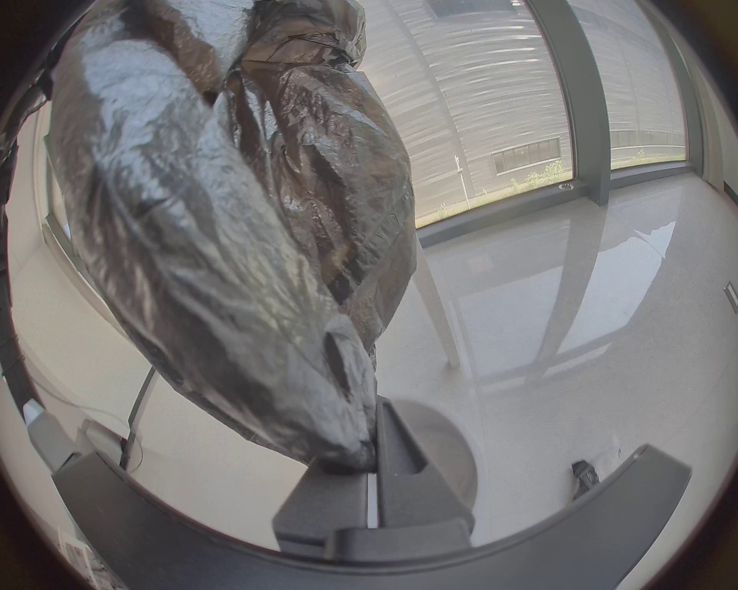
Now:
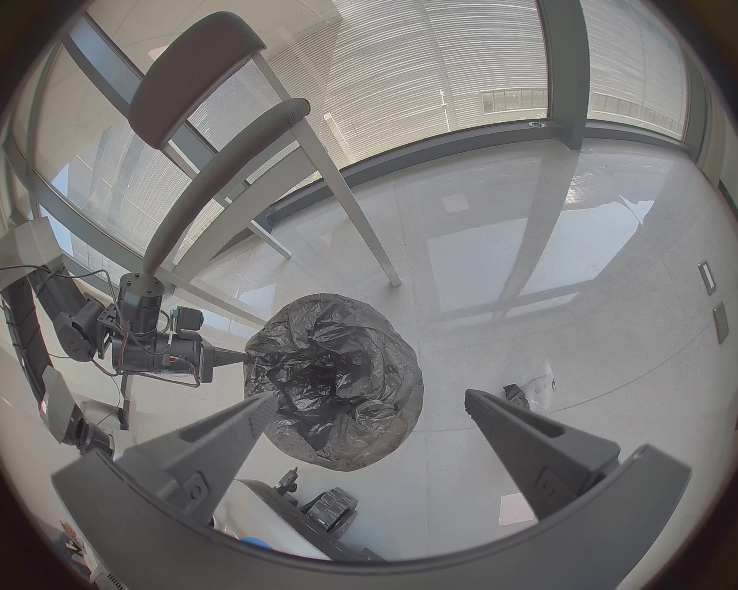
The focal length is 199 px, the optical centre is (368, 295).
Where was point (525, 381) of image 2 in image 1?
[594, 455]
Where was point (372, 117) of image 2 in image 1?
hidden
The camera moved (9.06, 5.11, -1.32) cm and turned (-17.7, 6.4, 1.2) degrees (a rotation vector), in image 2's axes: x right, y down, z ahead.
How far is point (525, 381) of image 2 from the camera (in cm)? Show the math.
Same point in image 1: (594, 455)
Lens distortion: too large to triangulate
Depth by eye ≈ 31.1 cm
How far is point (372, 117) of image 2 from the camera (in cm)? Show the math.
Same point in image 1: hidden, so can't triangulate
Depth by eye ≈ 60.8 cm
